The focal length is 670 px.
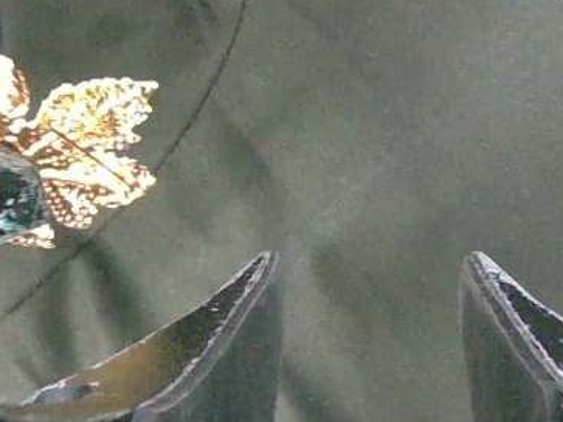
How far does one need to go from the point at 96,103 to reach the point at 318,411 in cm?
9.8

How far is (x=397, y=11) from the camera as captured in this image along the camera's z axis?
6.56 inches

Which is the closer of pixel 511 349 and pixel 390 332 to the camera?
pixel 511 349

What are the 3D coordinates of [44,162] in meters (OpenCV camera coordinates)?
(-0.041, -0.009, 0.123)

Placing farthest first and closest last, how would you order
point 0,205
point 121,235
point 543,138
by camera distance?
point 121,235 > point 543,138 > point 0,205

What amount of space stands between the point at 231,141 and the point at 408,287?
60 mm

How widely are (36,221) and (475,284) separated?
8.1 cm

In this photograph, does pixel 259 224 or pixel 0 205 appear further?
pixel 259 224

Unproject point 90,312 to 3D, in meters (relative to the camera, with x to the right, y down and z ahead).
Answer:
(-0.051, 0.027, 0.192)

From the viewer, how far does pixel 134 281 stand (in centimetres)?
18.8

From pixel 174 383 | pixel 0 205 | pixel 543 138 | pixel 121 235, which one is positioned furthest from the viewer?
pixel 121 235

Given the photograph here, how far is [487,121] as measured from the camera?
6.43 inches

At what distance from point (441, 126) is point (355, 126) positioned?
0.86 inches

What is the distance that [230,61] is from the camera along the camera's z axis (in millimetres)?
178

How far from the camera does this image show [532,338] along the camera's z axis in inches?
3.57

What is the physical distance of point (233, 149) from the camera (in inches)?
7.07

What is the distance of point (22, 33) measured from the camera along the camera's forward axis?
0.626 ft

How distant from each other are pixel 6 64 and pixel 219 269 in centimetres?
8.3

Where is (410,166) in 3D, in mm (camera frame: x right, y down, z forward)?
(33, -11, 169)

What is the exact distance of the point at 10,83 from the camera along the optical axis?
115 millimetres

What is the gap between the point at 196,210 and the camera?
0.600 ft

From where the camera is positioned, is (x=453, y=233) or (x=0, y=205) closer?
(x=0, y=205)

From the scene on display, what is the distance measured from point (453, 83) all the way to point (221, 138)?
6.2cm
